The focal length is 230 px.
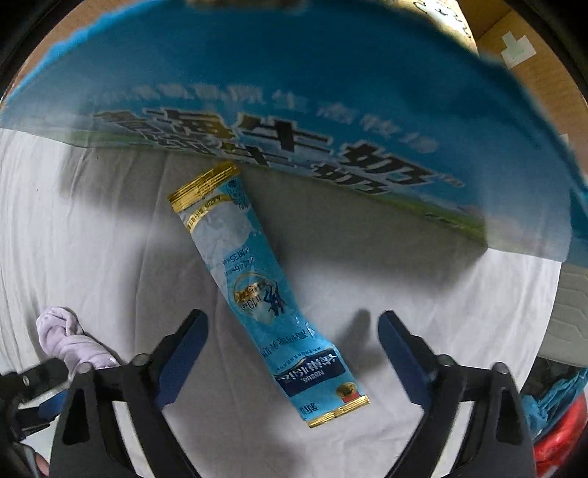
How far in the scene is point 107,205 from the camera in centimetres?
13.7

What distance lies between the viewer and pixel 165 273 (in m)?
0.14

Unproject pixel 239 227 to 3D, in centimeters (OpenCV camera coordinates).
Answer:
(-3.0, -1.1, 12.4)

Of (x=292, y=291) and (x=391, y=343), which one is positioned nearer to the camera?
(x=391, y=343)

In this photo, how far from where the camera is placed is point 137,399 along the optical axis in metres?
0.05

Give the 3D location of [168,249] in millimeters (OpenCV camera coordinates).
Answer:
(-85, 1, 137)

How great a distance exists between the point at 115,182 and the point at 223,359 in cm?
16.2

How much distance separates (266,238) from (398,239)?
85 mm

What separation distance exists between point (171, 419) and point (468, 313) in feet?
0.88

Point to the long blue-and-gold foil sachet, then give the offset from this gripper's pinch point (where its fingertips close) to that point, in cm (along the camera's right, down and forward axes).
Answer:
(265, 290), offset (-1.7, -1.3, -0.7)

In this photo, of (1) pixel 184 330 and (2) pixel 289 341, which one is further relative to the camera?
(2) pixel 289 341

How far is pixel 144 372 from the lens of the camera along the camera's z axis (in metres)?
0.07

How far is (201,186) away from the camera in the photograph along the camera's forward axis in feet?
0.41

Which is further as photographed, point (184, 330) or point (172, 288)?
point (172, 288)

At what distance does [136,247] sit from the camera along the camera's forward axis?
0.14 metres

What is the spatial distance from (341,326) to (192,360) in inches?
3.57

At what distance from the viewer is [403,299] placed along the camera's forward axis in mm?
138

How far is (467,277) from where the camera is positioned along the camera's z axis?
0.14 metres

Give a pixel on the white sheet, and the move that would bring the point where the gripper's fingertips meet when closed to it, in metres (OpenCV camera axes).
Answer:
(110, 235), offset (-0.147, -0.046, 0.008)
